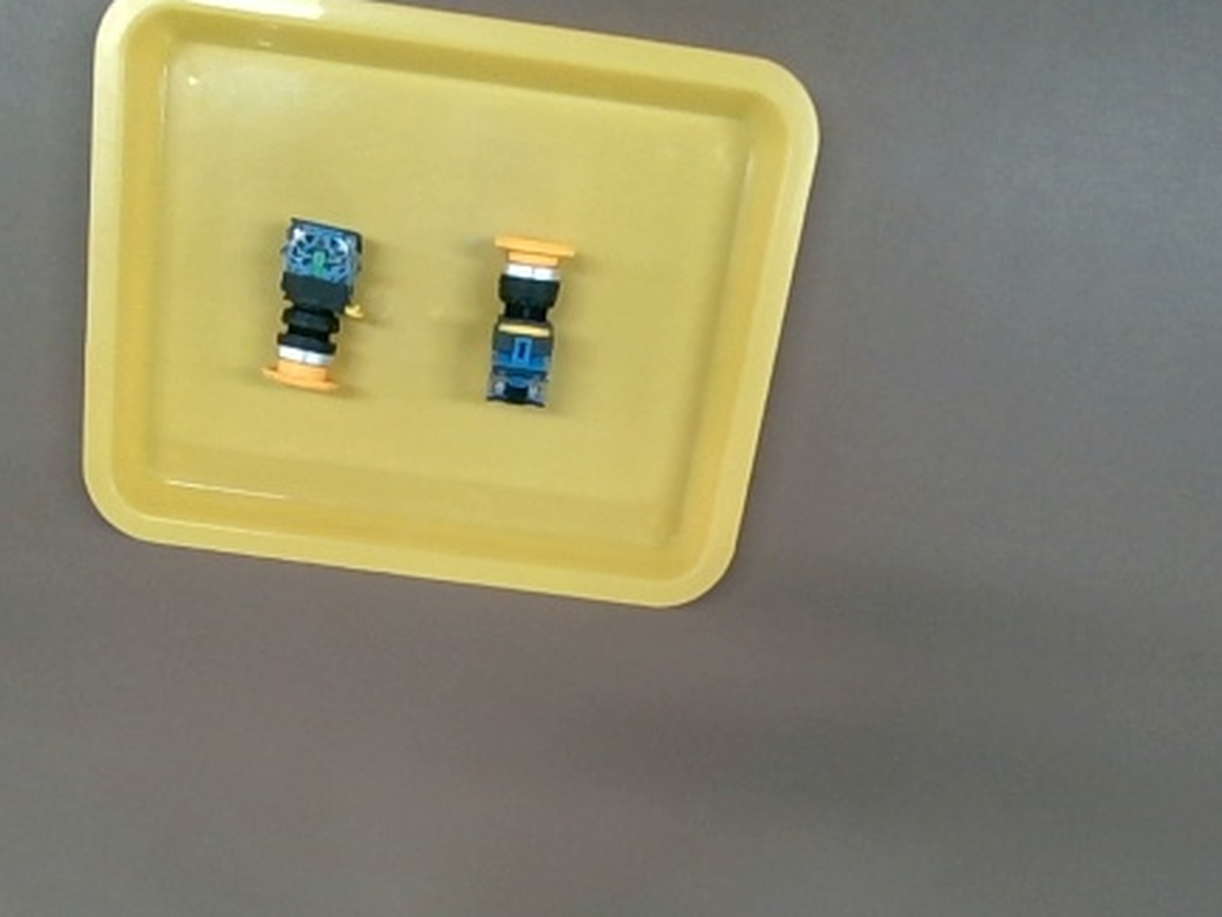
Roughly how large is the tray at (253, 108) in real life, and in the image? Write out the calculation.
True size ≈ 33.3 cm
Edge pixels: (93, 249), (777, 340)
Size in the image = sqrt((777 - 93)^2 + (340 - 249)^2) = 690 px
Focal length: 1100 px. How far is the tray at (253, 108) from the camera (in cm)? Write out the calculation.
Distance = focal length * true size / size in the image = 1100 * 33.3 / 690 = 53.1 cm
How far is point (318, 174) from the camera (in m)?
0.536
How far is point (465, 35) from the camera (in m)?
0.501
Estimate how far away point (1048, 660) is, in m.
0.605
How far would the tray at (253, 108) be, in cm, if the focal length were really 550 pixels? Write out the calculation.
Distance = focal length * true size / size in the image = 550 * 33.3 / 690 = 26.5 cm
